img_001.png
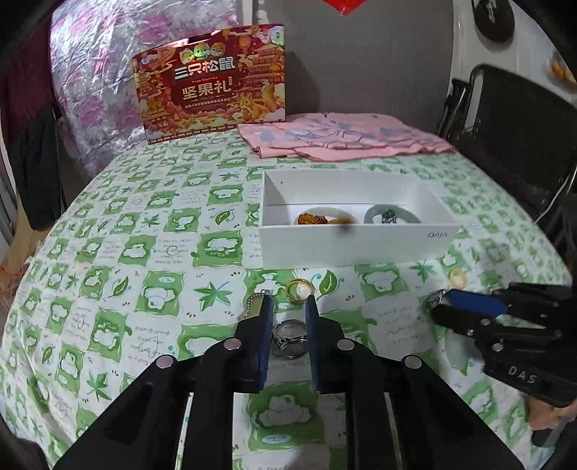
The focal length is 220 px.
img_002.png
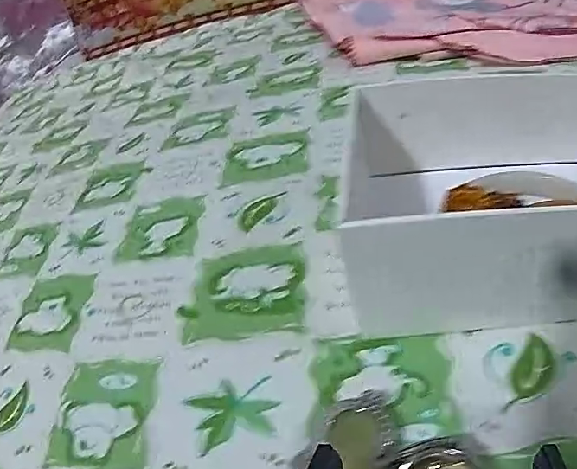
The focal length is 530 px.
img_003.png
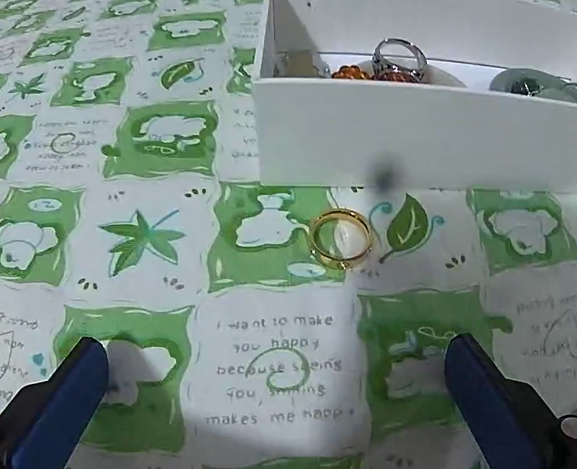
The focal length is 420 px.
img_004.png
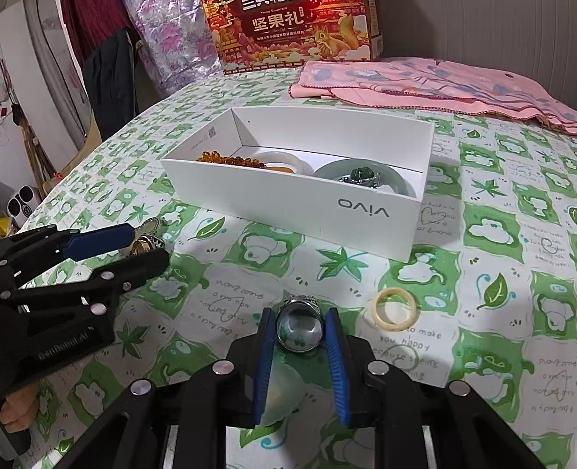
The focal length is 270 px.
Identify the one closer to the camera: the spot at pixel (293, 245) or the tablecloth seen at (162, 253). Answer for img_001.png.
spot at pixel (293, 245)
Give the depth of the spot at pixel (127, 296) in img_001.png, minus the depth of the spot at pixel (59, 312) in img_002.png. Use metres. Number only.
-0.06
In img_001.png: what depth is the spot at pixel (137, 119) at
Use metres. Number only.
0.52
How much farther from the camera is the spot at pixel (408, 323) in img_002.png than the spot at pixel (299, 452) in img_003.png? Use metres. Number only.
0.06
